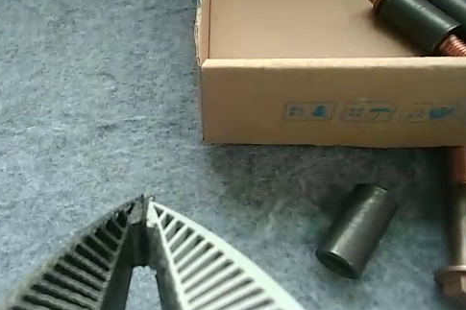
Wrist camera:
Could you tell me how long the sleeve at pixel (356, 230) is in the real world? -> ~3.7 cm.
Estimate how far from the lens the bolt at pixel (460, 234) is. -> ~16.5 cm.
